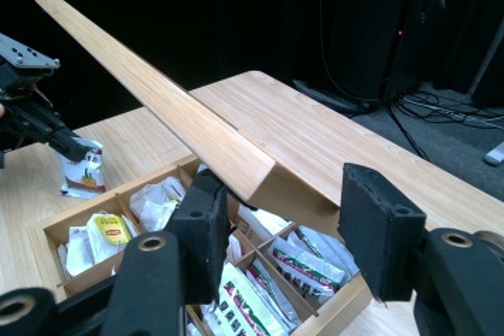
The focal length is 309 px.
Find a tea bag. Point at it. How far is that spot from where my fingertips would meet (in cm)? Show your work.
Where the fingertips would meet: at (284, 183), depth ≈ 11.2 cm
Tea bag: at (82, 172), depth ≈ 39.3 cm
Ahead = object depth − fingertip depth = 39.3 − 11.2 = 28.1 cm
Right of the fingertips ≈ -23.6 cm
Down from the fingertips ≈ 0.2 cm
Distance = √(ahead² + right² + down²) = √(28.1² + (-23.6)² + 0.2²) = 36.7 cm
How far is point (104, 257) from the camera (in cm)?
26.3
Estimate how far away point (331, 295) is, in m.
0.23
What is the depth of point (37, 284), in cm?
31.2
